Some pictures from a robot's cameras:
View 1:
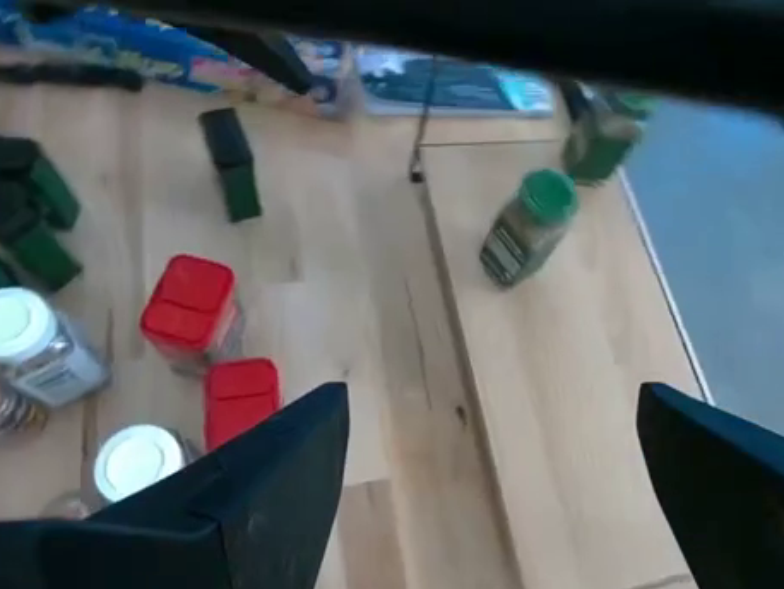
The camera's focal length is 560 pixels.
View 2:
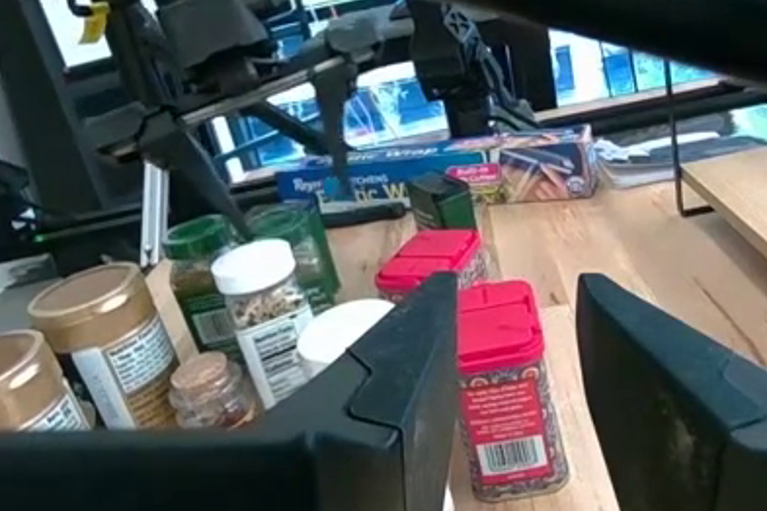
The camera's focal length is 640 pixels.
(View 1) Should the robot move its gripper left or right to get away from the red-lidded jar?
right
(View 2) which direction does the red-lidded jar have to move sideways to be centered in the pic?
left
